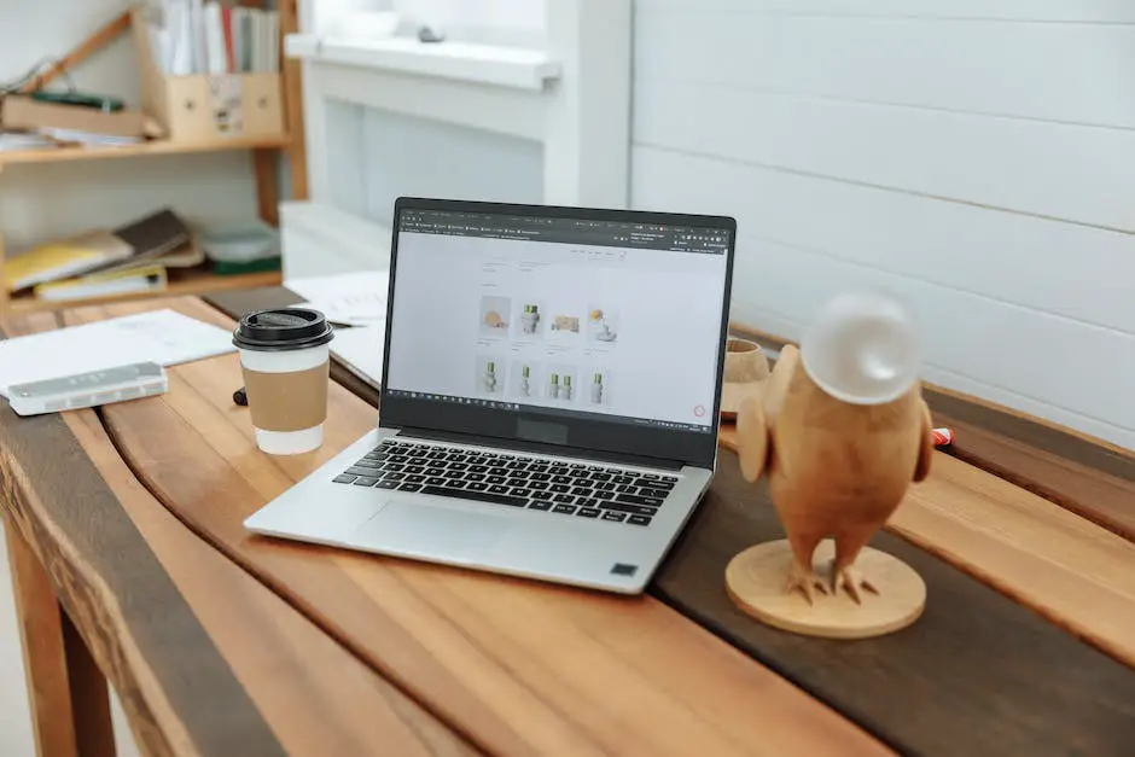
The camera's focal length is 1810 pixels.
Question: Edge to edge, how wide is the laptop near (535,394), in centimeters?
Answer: 33.7 cm.

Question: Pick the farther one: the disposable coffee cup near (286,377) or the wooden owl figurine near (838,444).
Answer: The disposable coffee cup.

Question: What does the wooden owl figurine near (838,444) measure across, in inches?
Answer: 5.0 in.

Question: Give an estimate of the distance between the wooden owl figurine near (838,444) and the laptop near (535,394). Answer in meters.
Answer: 0.350 m.

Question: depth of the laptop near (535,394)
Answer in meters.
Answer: 1.445 m.

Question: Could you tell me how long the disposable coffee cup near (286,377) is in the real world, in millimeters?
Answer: 119 mm.

